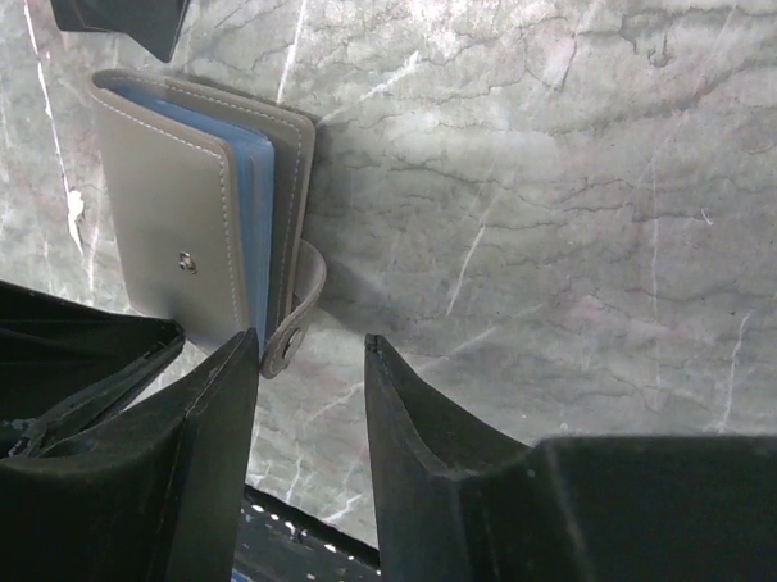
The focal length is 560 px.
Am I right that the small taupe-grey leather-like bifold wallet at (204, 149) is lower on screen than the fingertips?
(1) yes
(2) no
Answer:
2
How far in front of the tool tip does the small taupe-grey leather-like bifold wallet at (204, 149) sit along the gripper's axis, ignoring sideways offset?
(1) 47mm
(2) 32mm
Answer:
1
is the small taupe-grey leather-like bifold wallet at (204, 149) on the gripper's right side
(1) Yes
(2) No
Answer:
2
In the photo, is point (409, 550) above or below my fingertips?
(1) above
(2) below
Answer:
2
